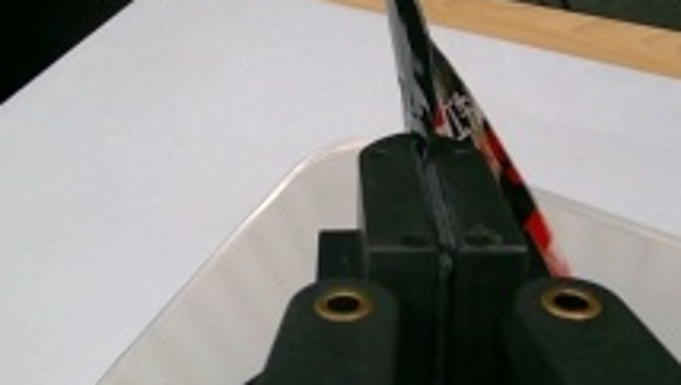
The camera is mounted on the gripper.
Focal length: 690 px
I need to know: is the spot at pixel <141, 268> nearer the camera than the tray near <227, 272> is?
Nope
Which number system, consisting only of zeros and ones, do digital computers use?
The binary system
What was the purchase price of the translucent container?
The photo cannot show that.
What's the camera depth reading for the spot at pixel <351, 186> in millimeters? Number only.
245
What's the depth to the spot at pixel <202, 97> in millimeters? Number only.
421
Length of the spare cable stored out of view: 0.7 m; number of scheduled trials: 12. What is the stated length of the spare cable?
0.7 m
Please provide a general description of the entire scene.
A black gripper with two brass-coloured rings extends over a translucent, pale container on a white surface. Thin, glossy material with dark, red and white areas is visible at the far end of the gripper. A strip of light wood and some dark areas appear in the background.
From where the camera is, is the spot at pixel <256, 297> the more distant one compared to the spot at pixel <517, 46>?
Nope
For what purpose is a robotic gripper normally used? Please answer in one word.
Grasping
